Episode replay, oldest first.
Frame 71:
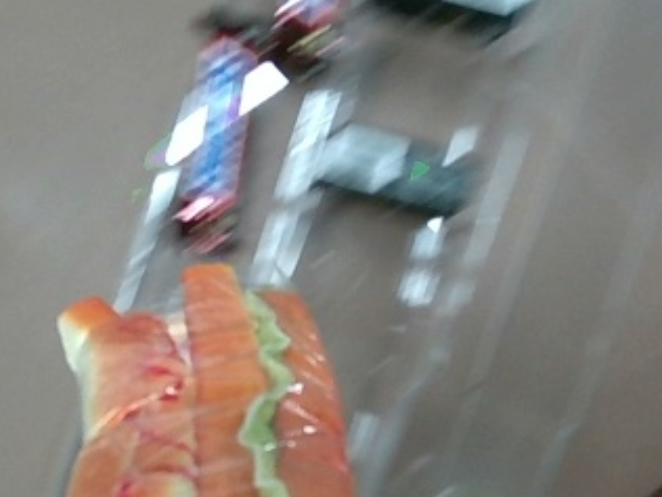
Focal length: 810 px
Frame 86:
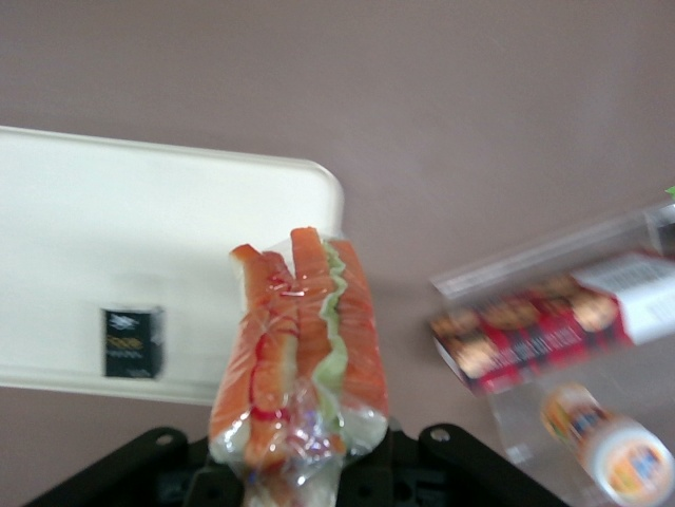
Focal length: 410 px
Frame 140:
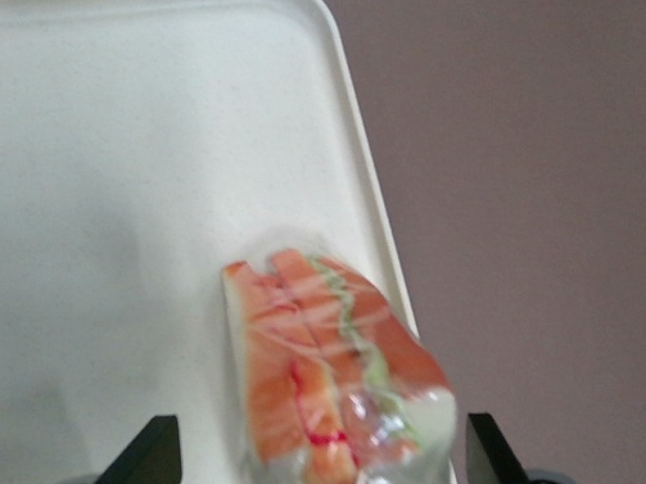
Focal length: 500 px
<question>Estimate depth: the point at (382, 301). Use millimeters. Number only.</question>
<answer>171</answer>
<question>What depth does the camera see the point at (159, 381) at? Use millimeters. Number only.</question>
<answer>196</answer>
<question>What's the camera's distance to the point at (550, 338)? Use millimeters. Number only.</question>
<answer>235</answer>
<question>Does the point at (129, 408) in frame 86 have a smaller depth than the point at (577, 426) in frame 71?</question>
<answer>Yes.</answer>
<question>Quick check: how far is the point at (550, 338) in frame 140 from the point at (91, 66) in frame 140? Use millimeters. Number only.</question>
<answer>238</answer>
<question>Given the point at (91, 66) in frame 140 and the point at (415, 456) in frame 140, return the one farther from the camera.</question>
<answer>point at (91, 66) in frame 140</answer>
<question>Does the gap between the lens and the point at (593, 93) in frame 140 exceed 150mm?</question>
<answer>Yes.</answer>
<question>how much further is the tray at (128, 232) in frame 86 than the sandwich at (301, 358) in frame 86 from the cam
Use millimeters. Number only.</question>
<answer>313</answer>
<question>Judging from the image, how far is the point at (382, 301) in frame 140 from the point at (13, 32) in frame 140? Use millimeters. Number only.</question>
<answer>178</answer>
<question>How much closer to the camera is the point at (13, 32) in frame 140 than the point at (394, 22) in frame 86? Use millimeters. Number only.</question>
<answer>210</answer>
